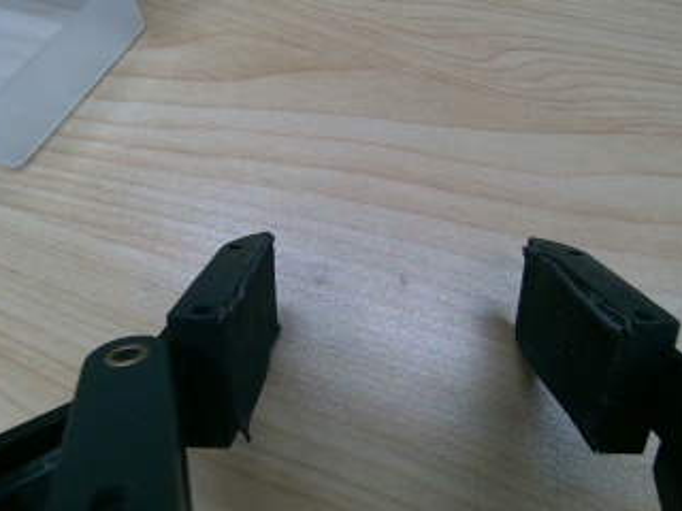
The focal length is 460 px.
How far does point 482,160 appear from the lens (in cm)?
13.2

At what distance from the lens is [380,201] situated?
0.126 m

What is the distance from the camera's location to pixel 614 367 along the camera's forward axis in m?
0.066

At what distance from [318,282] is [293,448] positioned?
38mm

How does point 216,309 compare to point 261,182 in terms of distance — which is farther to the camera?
point 261,182

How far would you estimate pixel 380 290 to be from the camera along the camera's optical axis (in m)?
0.113

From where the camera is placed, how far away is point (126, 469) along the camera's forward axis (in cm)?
4.7

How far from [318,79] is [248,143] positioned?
34 mm

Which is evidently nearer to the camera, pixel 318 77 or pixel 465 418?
pixel 465 418

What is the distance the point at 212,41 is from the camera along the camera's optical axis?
0.159 m

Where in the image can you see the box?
[13,64]

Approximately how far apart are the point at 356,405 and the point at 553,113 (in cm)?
10.7

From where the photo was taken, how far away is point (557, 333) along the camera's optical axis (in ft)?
0.264

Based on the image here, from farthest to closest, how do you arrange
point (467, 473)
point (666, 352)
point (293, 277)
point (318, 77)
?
point (318, 77), point (293, 277), point (467, 473), point (666, 352)

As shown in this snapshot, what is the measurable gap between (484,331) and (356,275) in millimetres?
33

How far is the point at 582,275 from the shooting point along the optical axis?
7.7 centimetres

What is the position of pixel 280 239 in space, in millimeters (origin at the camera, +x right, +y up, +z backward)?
(-15, 4, -120)

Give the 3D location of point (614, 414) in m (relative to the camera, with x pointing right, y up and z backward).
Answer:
(0.042, -0.024, -0.069)
